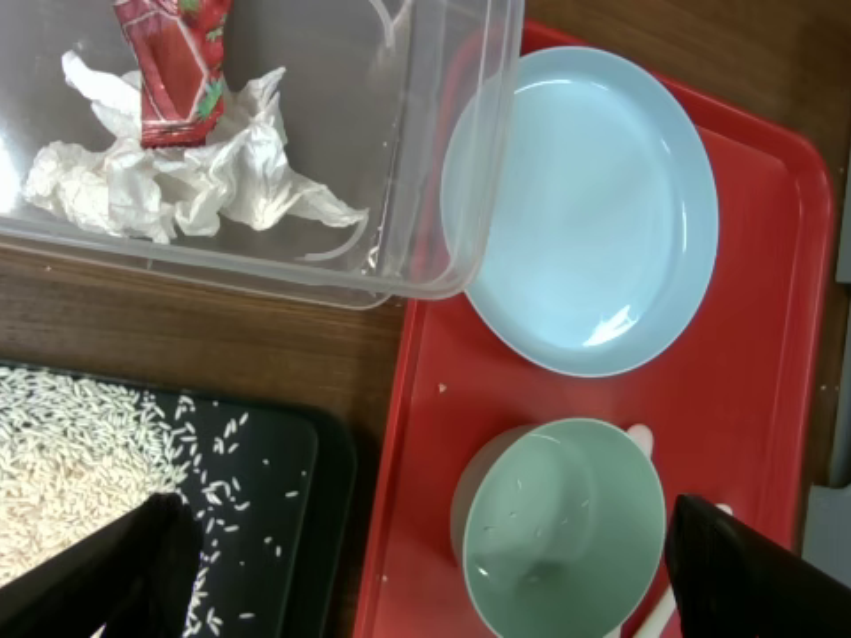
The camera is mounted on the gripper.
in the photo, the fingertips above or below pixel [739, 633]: above
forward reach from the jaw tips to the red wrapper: 184 mm
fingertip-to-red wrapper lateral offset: left: 103 mm
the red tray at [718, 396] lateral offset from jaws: right: 191 mm
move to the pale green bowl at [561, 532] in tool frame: right: 74 mm; down: 186 mm; forward: 176 mm
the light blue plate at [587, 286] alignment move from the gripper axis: right: 91 mm; down: 60 mm
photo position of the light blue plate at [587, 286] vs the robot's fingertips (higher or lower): higher
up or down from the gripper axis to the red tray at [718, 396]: down
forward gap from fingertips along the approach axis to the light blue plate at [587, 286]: 246 mm
